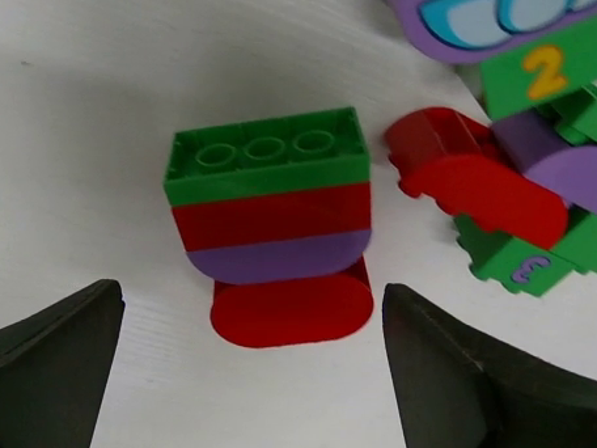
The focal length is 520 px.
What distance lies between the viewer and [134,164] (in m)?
0.187

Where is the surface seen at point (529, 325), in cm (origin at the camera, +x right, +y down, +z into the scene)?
(11.5, 5.1, 26.1)

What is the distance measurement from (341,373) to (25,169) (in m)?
0.186

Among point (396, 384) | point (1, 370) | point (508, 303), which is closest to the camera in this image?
point (1, 370)

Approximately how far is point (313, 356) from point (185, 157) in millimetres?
140

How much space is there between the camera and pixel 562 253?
185mm

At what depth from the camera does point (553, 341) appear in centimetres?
27.0

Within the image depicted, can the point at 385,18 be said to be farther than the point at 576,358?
No

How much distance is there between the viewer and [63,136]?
0.178 metres

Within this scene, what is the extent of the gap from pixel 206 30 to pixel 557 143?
113 mm

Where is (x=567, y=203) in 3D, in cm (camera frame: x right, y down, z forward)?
(8.9, -0.7, 17.5)

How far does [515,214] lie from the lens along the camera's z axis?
173mm

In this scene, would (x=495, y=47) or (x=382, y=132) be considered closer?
(x=495, y=47)

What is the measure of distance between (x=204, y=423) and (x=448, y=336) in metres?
0.243

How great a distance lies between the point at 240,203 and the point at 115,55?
0.202 ft

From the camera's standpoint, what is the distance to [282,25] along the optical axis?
15.9 centimetres

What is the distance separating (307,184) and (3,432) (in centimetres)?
10.5

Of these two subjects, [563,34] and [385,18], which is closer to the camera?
[563,34]

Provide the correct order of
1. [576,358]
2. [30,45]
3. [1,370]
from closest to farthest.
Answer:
[1,370] < [30,45] < [576,358]

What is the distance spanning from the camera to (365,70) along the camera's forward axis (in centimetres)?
17.0

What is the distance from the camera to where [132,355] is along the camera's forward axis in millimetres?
259

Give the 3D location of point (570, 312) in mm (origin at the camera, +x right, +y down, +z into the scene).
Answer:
(132, 43, 256)

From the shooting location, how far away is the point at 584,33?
136 millimetres
